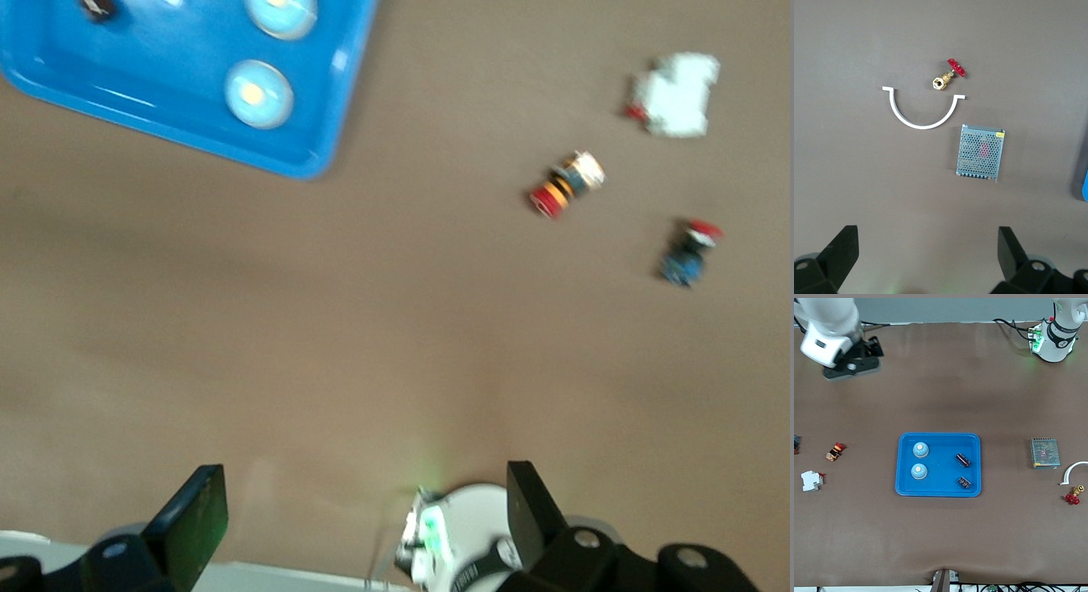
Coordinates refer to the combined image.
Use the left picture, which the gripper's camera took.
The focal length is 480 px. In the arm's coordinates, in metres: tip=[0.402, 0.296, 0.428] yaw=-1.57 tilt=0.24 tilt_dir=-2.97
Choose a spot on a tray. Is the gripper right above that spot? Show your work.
Tray: pixel (332, 139)
Where the gripper would land: (369, 222)
Error right in the picture ~ -0.037 m
Error up in the picture ~ 0.096 m
Picture right, in the arm's axes = (cos(yaw), sin(yaw)) = (cos(-1.57), sin(-1.57)) = (0.001, -1.000)
Picture up, in the arm's axes = (-sin(yaw), cos(yaw)) = (1.000, 0.001)
Move = error right * picture right + error up * picture up = -0.037 * (0.001, -1.000) + 0.096 * (1.000, 0.001) = (0.096, 0.037) m
Target = tip + move = (0.402, 0.296) + (0.096, 0.037) = (0.498, 0.333) m
Length of the move = sqrt(0.096**2 + 0.037**2) = 0.103 m
Lined up (within 0.02 m)? 0.103 >= 0.02, so no
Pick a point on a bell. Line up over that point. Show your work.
Bell: pixel (258, 95)
Where the gripper would land: (369, 222)
Error right in the picture ~ -0.106 m
Error up in the picture ~ 0.140 m
Picture right, in the arm's axes = (cos(yaw), sin(yaw)) = (cos(-1.57), sin(-1.57)) = (0.001, -1.000)
Picture up, in the arm's axes = (-sin(yaw), cos(yaw)) = (1.000, 0.001)
Move = error right * picture right + error up * picture up = -0.106 * (0.001, -1.000) + 0.140 * (1.000, 0.001) = (0.140, 0.106) m
Target = tip + move = (0.402, 0.296) + (0.140, 0.106) = (0.542, 0.402) m
Length of the move = sqrt(0.140**2 + 0.106**2) = 0.176 m
Lined up before the move (within 0.02 m)? 0.176 >= 0.02, so no
